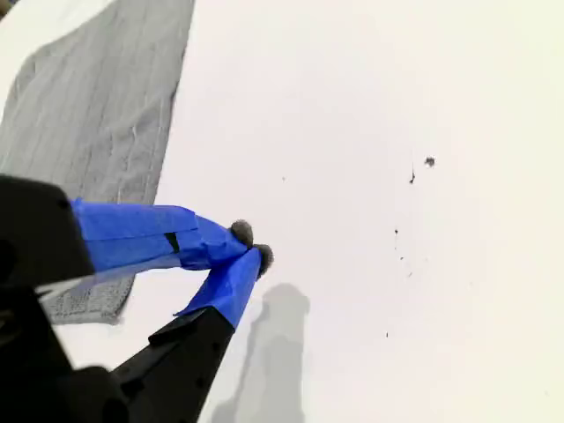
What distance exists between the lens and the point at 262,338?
0.572 ft

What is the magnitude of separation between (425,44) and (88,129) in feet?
0.857

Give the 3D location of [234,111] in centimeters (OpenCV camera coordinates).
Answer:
(-2.9, -5.8, 23.3)

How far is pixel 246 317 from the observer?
0.182 meters

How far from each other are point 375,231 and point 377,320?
0.114ft

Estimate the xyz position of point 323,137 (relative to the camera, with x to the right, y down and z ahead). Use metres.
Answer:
(0.019, -0.036, 0.191)

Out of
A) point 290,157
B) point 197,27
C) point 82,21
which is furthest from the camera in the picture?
point 82,21

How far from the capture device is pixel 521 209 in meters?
0.134

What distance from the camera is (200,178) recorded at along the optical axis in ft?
0.751

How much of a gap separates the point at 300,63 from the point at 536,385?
0.579 feet

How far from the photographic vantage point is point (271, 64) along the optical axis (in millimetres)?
228

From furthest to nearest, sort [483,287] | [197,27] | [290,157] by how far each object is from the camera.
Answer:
[197,27] → [290,157] → [483,287]

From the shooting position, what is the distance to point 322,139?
0.625 ft

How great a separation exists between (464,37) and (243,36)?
0.138 metres

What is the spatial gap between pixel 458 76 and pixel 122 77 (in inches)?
10.20

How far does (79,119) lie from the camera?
333mm

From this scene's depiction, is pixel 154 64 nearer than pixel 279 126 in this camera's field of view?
No

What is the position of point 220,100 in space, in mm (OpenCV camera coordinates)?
(-39, -67, 243)

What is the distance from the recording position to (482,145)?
0.148 metres

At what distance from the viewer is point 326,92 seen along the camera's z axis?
19.9cm

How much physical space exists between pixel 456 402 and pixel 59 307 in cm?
23.5

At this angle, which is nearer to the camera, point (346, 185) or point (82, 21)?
point (346, 185)

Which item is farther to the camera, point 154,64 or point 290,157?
point 154,64
